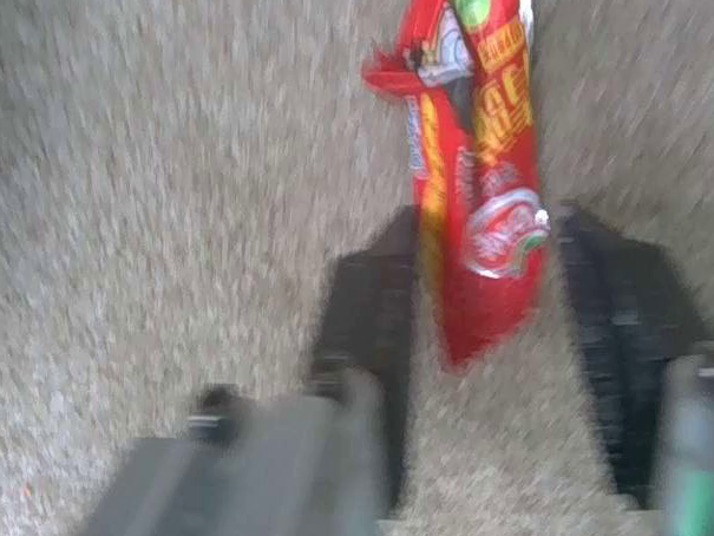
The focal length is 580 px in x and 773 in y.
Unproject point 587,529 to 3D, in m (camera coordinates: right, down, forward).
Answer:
(0.066, 0.056, 0.158)

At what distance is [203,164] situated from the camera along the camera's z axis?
16.4 cm

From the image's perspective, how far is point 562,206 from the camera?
137 mm

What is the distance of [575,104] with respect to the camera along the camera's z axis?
131 mm

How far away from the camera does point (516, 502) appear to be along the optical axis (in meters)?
0.162

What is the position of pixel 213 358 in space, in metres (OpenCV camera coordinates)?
(-0.041, 0.020, 0.179)

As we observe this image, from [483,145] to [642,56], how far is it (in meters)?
0.042

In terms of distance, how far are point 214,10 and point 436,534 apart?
0.415ft

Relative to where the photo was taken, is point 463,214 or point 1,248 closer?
point 463,214

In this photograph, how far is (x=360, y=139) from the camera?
149 millimetres

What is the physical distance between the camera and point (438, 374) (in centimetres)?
15.9

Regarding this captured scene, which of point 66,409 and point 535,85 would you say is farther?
point 66,409

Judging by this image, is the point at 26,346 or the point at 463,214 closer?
the point at 463,214

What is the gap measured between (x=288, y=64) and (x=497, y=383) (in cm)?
8.4

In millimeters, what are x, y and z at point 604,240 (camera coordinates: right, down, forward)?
(48, -4, 105)

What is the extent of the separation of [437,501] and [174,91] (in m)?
0.113

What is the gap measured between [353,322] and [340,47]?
67 mm

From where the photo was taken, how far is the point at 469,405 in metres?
0.158

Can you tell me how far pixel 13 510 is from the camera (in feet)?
0.709

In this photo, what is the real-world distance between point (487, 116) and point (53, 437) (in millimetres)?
163

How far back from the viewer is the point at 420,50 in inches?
5.20
